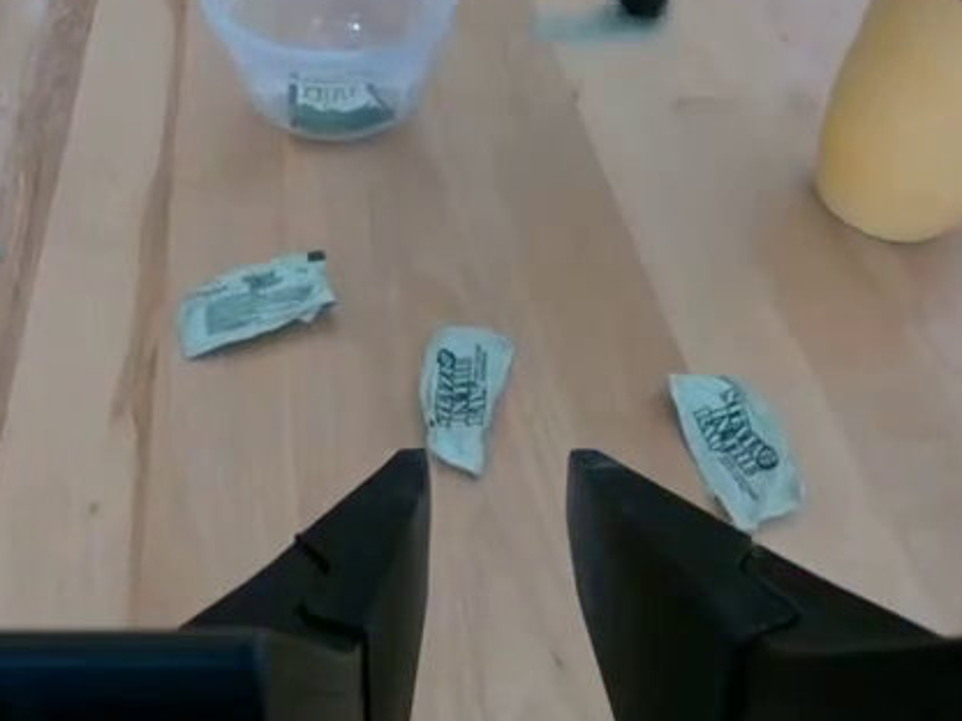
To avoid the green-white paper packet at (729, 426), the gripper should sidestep left.
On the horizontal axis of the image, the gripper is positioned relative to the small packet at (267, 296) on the right.
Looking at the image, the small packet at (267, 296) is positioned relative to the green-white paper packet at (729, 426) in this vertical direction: up.
